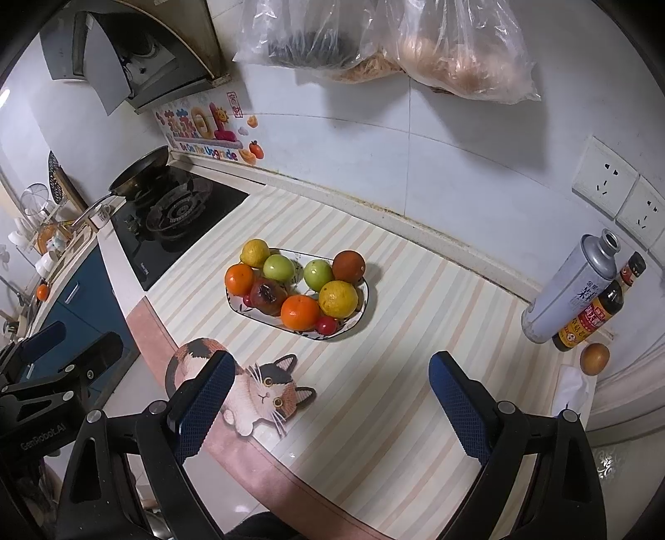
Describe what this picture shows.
A two-jawed gripper is held over a striped kitchen counter with assorted fruit, a cat-shaped item, a stove and some containers by the wall.

Tell me how far into the scene the cat-shaped mat at (258,389) sits, measured from the camera. Use mm. Roughly is fine. Leave out the unit.
387

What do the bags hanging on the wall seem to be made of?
They seem to be made of clear plastic.

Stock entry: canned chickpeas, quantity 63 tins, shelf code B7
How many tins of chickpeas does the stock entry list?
The entry lists 63 tins.

depth check: the spot at pixel (213,252) beyond the spot at pixel (192,188)?
No.

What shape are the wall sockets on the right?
They are roughly square.

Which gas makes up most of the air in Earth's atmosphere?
Nitrogen makes up most of the air.

hey which is further back, the spot at pixel (475,299) or the spot at pixel (437,99)
spot at pixel (475,299)

